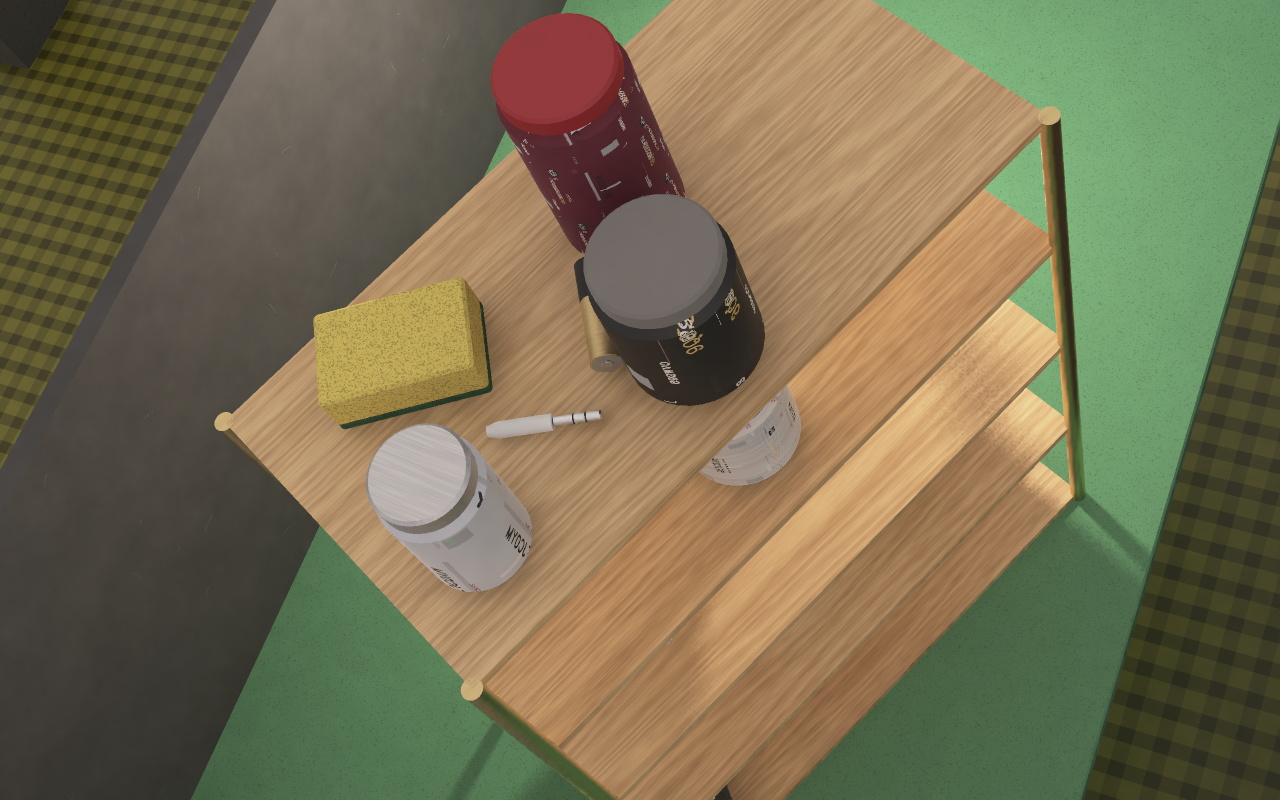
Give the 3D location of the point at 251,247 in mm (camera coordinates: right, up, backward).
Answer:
(-342, 134, -1509)

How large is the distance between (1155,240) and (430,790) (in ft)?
2.79

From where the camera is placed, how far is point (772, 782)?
4.877 ft

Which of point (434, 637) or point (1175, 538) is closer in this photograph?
point (434, 637)

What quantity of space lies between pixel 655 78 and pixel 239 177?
0.51 m

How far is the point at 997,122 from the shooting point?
102.3cm

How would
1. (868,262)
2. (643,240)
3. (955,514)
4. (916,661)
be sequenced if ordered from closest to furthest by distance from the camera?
(643,240), (868,262), (955,514), (916,661)

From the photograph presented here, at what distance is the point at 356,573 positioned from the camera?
1688 millimetres

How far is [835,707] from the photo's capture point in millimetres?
1501

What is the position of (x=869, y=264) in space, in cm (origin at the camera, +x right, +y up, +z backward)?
(13.4, 7.9, -100.4)

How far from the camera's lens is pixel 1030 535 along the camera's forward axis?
4.995 ft

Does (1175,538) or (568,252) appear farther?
(1175,538)

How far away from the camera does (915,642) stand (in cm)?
150.7

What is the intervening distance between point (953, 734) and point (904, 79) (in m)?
0.65

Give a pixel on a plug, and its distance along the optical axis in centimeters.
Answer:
[539,423], 100.3 centimeters

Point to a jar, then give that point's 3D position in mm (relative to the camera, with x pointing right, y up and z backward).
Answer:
(674,299), at (18, 53, -900)

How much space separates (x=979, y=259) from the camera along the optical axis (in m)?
1.15

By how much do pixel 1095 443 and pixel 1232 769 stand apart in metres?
0.82

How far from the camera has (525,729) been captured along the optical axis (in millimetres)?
1018
